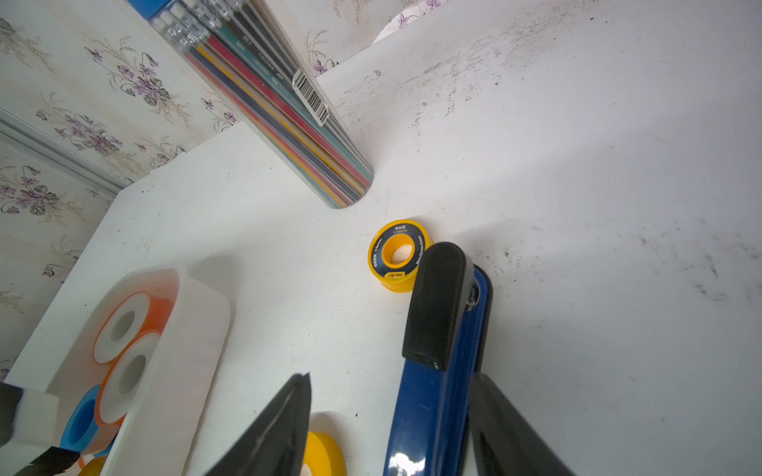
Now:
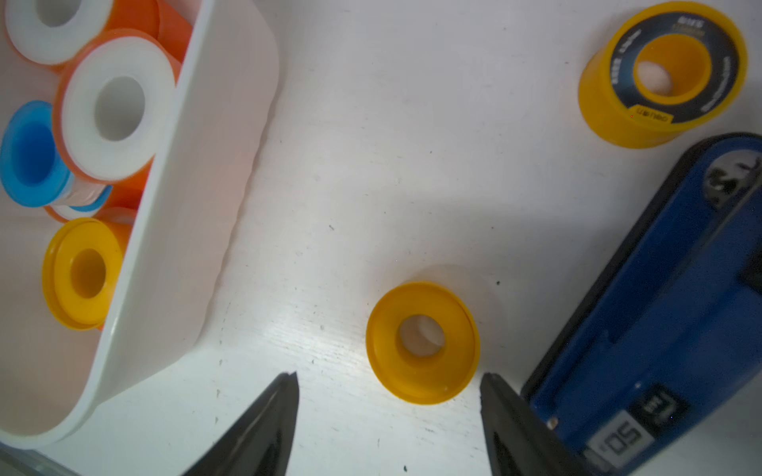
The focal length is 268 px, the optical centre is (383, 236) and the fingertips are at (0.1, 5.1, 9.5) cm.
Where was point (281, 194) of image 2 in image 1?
[227, 398]
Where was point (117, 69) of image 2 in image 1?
[136, 353]
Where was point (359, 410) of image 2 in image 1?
out of view
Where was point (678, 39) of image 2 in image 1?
[397, 236]
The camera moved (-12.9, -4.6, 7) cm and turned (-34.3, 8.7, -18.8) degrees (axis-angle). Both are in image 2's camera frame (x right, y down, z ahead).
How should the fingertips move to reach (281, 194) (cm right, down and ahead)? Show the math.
Match in image 1: (227, 398)
Lens distortion: small
With the camera's turn undone = (227, 398) rotated by (34.3, -8.7, 18.8) degrees = (168, 167)
Disparity in x = 168 - 281 = -113 px
Pixels from centre = 168 - 383 = -215 px
Depth = (focal length · move right - pixels from centre · move ahead) / disparity = (268 · (-12.9) - (-215) · 7) / (-113) = (-3457.2 - (-1505)) / (-113) = -1952.2 / (-113) = 17.3 cm
Right of the camera ≈ -6.6 cm
Down from the camera ≈ -2.5 cm
From the fingertips = (right, down, depth) - fingertips = (-6.6, -2.5, 17.3) - (0.1, 5.1, 9.5) = (-6.7, -7.6, 7.8) cm
Between the fingers? no
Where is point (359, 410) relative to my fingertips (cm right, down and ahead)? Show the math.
Match in image 1: out of view, so can't triangulate
Depth ≈ 15.6 cm
Right of the camera ≈ -1.4 cm
Down from the camera ≈ 9.5 cm
From the fingertips = (right, down, depth) - fingertips = (-1.4, 9.5, 15.6) - (0.1, 5.1, 9.5) = (-1.5, 4.4, 6.1) cm
Between the fingers? no
